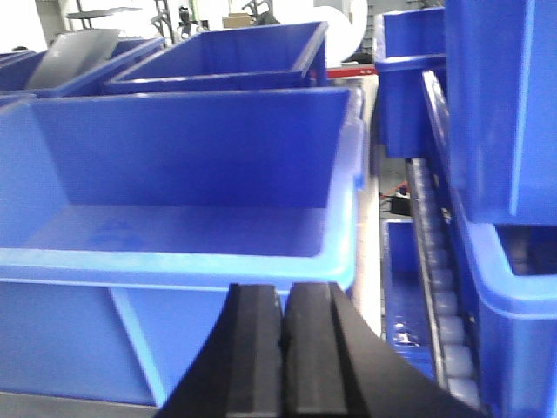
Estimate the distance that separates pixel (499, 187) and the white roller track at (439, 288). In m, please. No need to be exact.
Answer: 0.24m
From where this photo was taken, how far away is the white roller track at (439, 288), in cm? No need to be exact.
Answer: 48cm
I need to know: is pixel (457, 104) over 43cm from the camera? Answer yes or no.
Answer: no
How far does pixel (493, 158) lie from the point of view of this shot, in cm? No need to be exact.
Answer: 26cm
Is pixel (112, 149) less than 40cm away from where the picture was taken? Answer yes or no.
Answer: no
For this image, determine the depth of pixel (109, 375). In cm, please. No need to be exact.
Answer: 34cm
